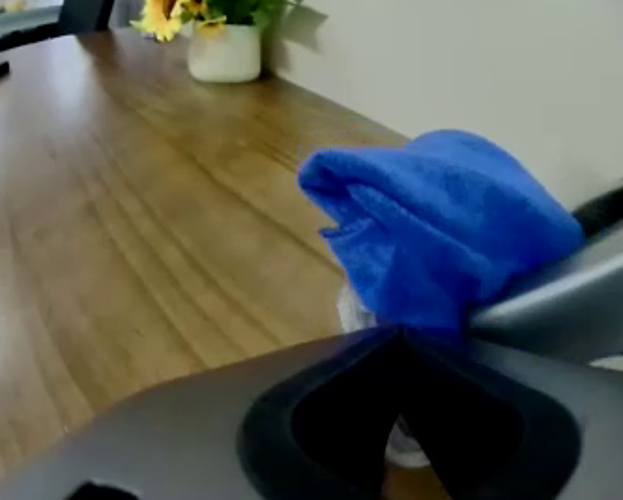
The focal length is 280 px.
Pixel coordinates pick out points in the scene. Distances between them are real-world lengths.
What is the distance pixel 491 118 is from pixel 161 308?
33.8cm

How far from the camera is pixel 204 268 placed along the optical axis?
0.17m

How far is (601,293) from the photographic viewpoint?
4.8 centimetres

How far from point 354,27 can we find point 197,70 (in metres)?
0.22

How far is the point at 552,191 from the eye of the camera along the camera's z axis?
0.24 metres

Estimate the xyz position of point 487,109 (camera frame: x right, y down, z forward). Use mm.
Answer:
(189, -153, 242)

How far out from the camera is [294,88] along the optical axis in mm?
384

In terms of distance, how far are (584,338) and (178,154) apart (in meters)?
0.29

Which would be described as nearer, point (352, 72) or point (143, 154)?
point (143, 154)

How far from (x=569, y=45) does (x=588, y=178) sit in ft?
0.49

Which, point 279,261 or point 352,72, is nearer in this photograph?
point 279,261

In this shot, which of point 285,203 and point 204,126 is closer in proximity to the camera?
point 285,203

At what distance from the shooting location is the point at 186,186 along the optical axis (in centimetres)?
21.5

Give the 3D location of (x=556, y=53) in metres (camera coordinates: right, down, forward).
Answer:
(0.233, -0.190, 0.162)

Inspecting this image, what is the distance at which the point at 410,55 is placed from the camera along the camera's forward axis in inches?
10.45

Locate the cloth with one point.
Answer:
(438, 229)

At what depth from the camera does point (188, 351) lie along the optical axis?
139 mm

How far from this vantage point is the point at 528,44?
0.577 ft
